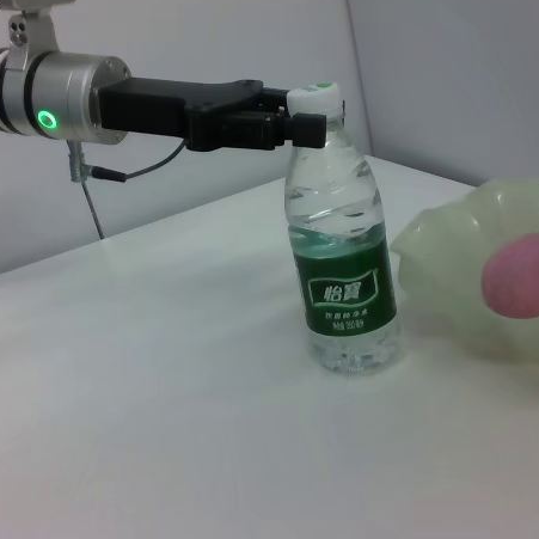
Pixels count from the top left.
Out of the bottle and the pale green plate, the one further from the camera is the pale green plate.
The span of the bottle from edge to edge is 5.8 cm.
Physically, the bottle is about 18.1 cm in length.
